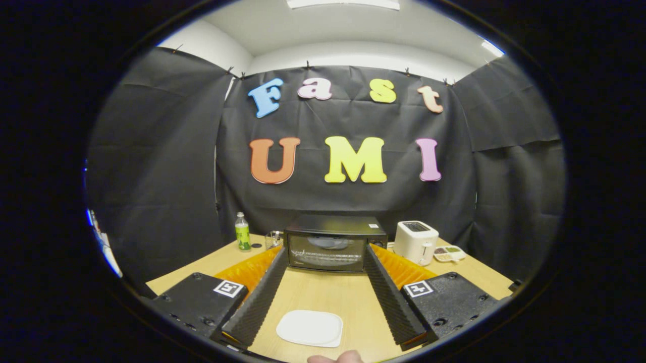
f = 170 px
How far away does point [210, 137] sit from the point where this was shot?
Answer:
around 79.1 centimetres
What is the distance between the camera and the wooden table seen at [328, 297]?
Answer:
around 37.0 centimetres
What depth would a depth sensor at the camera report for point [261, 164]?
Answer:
around 90.3 centimetres
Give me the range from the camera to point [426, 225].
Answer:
around 56.8 centimetres
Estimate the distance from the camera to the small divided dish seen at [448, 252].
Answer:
around 52.2 centimetres
